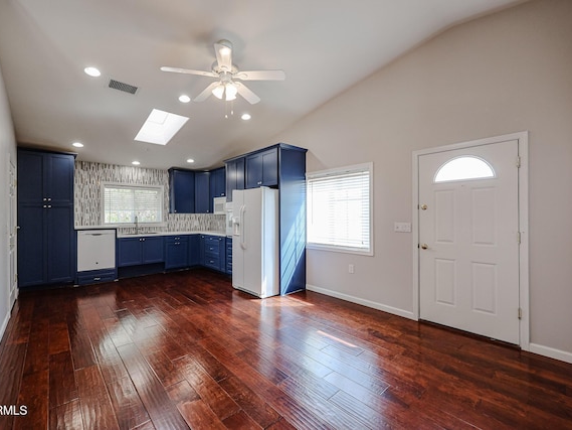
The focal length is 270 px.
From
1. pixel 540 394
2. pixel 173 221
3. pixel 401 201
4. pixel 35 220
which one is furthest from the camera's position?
pixel 173 221

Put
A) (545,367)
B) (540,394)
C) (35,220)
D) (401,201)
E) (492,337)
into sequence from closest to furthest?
(540,394) → (545,367) → (492,337) → (401,201) → (35,220)

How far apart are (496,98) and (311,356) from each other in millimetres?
3121

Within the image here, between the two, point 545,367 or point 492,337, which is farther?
point 492,337

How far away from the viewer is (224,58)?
2.63 m

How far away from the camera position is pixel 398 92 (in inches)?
139

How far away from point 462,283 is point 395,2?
2.95m

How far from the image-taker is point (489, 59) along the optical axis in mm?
2891

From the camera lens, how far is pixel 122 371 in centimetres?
221

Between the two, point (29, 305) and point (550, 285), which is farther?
point (29, 305)

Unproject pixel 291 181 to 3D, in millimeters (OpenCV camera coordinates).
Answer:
(76, -536, 4451)

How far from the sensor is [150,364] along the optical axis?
2.32 metres

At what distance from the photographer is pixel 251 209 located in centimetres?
436

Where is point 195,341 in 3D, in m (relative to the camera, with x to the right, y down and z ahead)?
(-0.91, 1.28, 2.73)

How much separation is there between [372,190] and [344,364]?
2.24 metres

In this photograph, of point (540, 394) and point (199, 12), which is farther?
point (199, 12)

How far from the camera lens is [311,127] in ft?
14.9

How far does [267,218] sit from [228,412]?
2.79 metres

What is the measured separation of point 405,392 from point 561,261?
73.9 inches

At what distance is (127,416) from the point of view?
5.59ft

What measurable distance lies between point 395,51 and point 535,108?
1.59 m

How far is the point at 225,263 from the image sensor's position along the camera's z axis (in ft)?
18.5

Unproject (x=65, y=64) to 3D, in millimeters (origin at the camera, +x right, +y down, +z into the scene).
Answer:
(-2434, -1654, 2948)
